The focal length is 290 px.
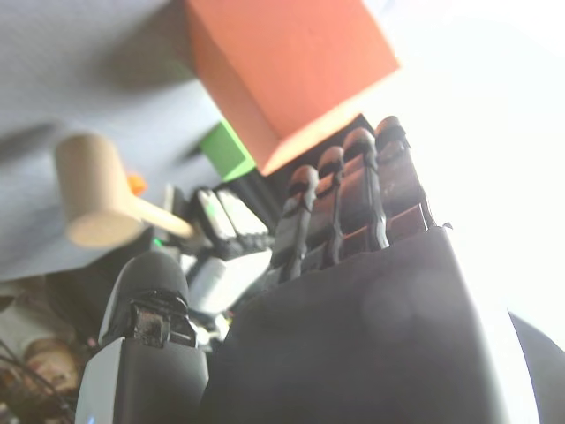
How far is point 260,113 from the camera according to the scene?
17.3 cm

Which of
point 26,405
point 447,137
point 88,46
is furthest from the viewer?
point 26,405

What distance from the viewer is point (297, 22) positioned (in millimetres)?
179

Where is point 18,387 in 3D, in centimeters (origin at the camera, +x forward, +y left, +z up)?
(162.0, 163.8, -93.7)

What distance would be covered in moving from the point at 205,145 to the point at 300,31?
0.276 meters

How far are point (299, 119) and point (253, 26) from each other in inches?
2.40

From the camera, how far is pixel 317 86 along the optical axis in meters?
0.180

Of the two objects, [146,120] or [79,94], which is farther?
[146,120]

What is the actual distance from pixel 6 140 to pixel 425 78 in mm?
584

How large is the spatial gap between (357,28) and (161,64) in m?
0.143

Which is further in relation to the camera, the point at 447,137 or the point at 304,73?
the point at 447,137

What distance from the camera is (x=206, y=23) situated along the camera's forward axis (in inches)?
6.48

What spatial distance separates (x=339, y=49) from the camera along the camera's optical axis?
185 millimetres

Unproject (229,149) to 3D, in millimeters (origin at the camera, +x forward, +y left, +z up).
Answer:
(403, 100, 105)

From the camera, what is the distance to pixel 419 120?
58.9 centimetres

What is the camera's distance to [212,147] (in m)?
0.414

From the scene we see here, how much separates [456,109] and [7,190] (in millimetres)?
634

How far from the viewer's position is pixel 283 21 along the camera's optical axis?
17.6 centimetres

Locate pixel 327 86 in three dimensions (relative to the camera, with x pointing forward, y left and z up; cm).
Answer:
(18.2, -1.6, 8.7)

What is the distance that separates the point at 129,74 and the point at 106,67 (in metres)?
0.020

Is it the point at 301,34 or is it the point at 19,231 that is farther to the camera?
the point at 19,231

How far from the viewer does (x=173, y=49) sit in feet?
0.682

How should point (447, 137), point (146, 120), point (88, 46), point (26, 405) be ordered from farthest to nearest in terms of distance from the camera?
point (26, 405) → point (447, 137) → point (146, 120) → point (88, 46)
